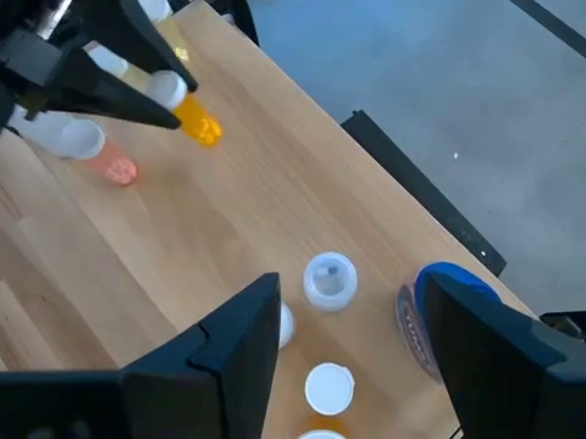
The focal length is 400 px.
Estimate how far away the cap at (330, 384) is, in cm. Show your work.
Physical span ≈ 2.6 cm
Edge pixels: (321, 413), (337, 365)
Span in pixels = √((337 − 321)² + (413 − 365)²) = 51 px
Depth = focal length × physical span / span in pixels = 400 × 2.6 / 51 = 20.4 cm
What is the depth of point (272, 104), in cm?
33.5
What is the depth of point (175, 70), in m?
0.25
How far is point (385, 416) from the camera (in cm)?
26.5
